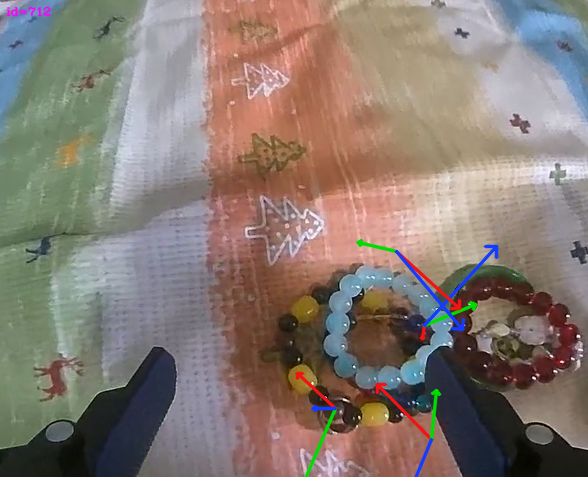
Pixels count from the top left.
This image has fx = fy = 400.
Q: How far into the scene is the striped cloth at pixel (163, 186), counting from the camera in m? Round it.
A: 0.24
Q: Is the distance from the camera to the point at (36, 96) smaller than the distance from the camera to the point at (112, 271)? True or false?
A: False
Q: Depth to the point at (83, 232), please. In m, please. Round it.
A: 0.22
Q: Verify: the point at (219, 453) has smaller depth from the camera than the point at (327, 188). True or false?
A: True
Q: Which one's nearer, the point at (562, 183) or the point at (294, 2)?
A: point at (562, 183)
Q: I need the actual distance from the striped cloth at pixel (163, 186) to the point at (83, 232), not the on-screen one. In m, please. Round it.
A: 0.06
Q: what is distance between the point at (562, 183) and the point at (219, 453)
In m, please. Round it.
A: 0.27
